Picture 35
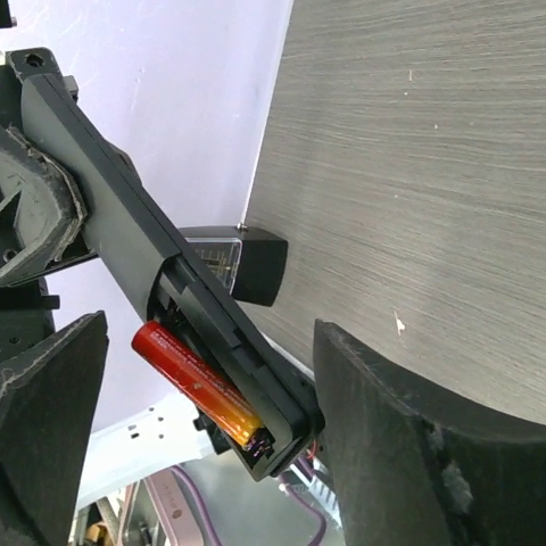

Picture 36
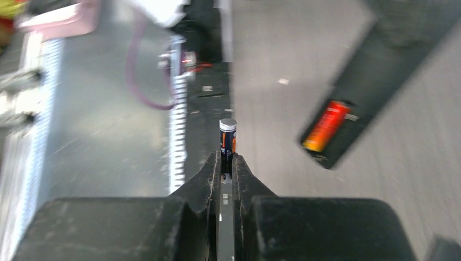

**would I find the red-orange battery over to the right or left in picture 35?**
left

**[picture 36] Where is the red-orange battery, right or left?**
right

